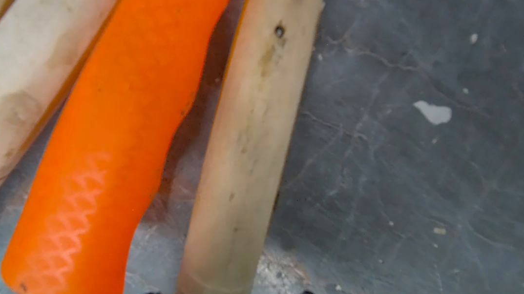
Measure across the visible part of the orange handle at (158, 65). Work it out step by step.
Physical size ~ 2.5 cm
Edge pixels: (97, 44), (199, 80)
Apparent size = sqrt((199 - 97)**2 + (80 - 44)**2) = 108 px
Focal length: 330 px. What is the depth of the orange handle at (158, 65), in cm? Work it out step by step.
Depth = focal length * physical size / apparent size = 330 * 2.5 / 108 = 7.6 cm
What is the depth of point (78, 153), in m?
0.076
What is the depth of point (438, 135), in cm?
10.2
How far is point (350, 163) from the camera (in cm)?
10.6
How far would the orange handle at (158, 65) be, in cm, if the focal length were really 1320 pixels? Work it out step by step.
Depth = focal length * physical size / apparent size = 1320 * 2.5 / 108 = 30.6 cm
